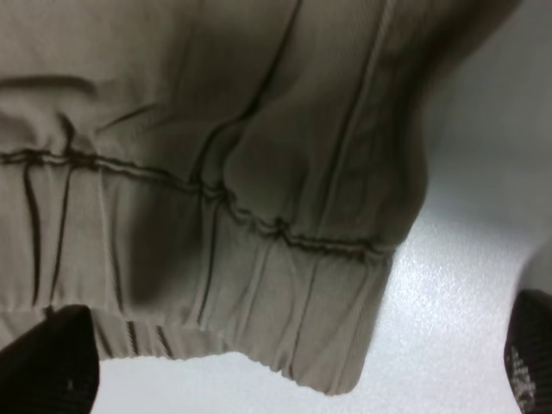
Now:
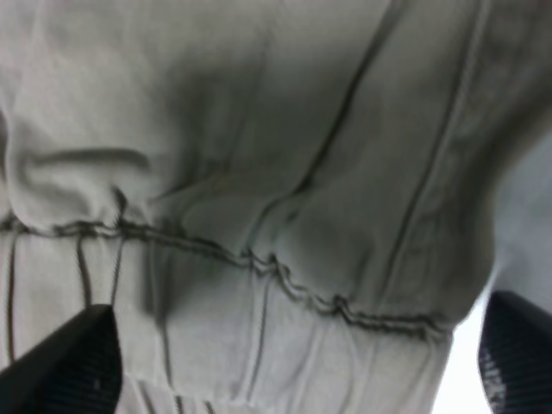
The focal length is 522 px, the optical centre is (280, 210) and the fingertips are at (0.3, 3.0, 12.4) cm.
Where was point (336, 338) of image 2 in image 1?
[278, 259]
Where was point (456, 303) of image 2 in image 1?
[393, 226]
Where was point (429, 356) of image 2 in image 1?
[367, 277]
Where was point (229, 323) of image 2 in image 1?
[179, 250]
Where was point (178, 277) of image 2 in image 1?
[127, 205]
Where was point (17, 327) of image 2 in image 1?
out of view
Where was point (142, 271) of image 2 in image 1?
[91, 200]
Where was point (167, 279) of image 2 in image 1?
[117, 207]
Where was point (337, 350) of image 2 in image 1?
[279, 272]
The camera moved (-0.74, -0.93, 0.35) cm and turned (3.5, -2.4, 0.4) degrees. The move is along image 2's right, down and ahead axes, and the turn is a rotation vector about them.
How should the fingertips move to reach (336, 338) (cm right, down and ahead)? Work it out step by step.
Match in image 1: (278, 259)
Lens distortion: small
Corrected for the turn = (278, 259) rotated by (-3.5, 2.4, -0.4) degrees = (300, 291)
Shift in y = 291 - 338 = -47 px
Pixels from centre = 291 - 210 = 81 px
Depth = (focal length * move down - pixels from centre * move ahead) / shift = (522 * (-0.93) - 81 * 0.35) / (-47) = (-485.46 - 28.35) / (-47) = -513.81 / (-47) = 10.9 cm
Right of the camera = (x - centre x) * depth / focal length = (336 - 280) * 10.9 / 522 = 1.2 cm
Down from the camera = (y - centre y) * depth / focal length = (338 - 210) * 10.9 / 522 = 2.7 cm
Offset = (right, down, depth) - fingertips = (1.2, 2.7, 10.9) - (0.3, 3.0, 12.4) = (0.9, -0.3, -1.5) cm
Between the fingers? yes
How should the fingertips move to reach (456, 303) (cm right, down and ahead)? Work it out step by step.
Match in image 1: (393, 226)
Lens distortion: small
Corrected for the turn = (393, 226) rotated by (-3.5, 2.4, -0.4) degrees = (417, 257)
Shift in y = 257 - 303 = -46 px
Pixels from centre = 257 - 210 = 47 px
Depth = (focal length * move down - pixels from centre * move ahead) / shift = (522 * (-0.93) - 47 * 0.35) / (-46) = (-485.46 - 16.45) / (-46) = -501.91 / (-46) = 10.9 cm
Right of the camera = (x - centre x) * depth / focal length = (456 - 280) * 10.9 / 522 = 3.7 cm
Down from the camera = (y - centre y) * depth / focal length = (303 - 210) * 10.9 / 522 = 1.9 cm
Offset = (right, down, depth) - fingertips = (3.7, 1.9, 10.9) - (0.3, 3.0, 12.4) = (3.4, -1.1, -1.5) cm
Between the fingers? maybe
